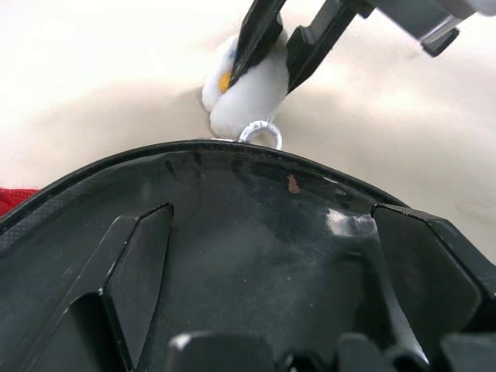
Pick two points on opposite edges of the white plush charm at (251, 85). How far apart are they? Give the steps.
True size ≈ 4.5 cm
Endpoints: (203, 87), (288, 84)
Size in the image = √((288 - 203)² + (87 - 84)²) = 85 px
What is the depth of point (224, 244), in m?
0.106
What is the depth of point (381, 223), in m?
0.098
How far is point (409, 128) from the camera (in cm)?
18.0
